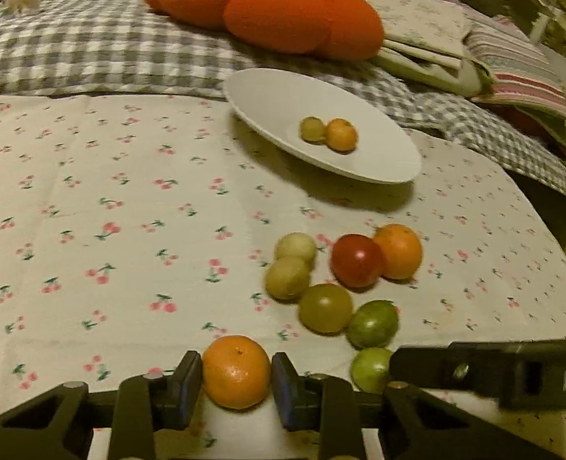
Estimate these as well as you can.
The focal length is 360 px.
The camera is separated from the checked blanket at (46,55) by 305 millimeters.
The distance from the checked blanket at (46,55) to the spot at pixel (518,196) is 640 millimeters.
The distance between the lens and the orange pumpkin cushion at (266,9) is 356 millimeters.
Comparing the spot at pixel (212,398) and the spot at pixel (0,154), the more distant object is the spot at pixel (0,154).
The range offset of the spot at pixel (392,58) beyond the spot at pixel (360,277) is 375 millimeters.
The spot at pixel (531,280) is at a depth of 329 millimeters.
The spot at pixel (432,447) appears at a camera distance of 61 millimeters.
Relative to the camera, the spot at pixel (518,196) sits at a depth of 463 millimeters.
